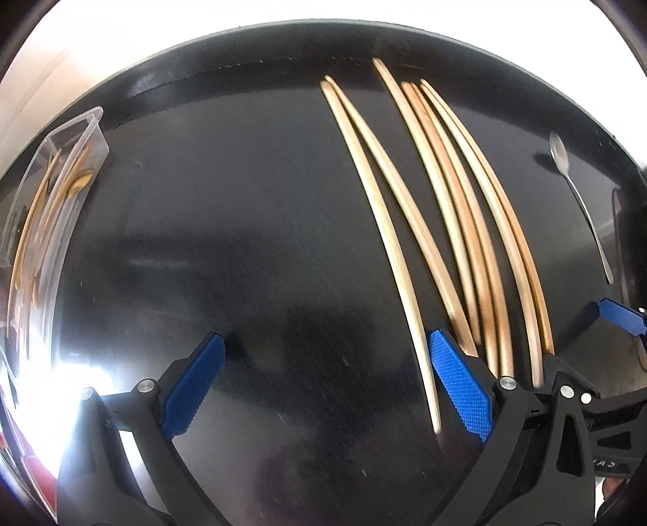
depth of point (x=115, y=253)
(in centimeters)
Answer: 12.9
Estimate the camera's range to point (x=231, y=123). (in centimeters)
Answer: 16.1
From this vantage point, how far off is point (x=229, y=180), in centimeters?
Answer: 14.6
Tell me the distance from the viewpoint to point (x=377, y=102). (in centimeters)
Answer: 16.8
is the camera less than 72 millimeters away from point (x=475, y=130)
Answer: no
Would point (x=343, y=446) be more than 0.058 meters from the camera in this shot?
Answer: yes
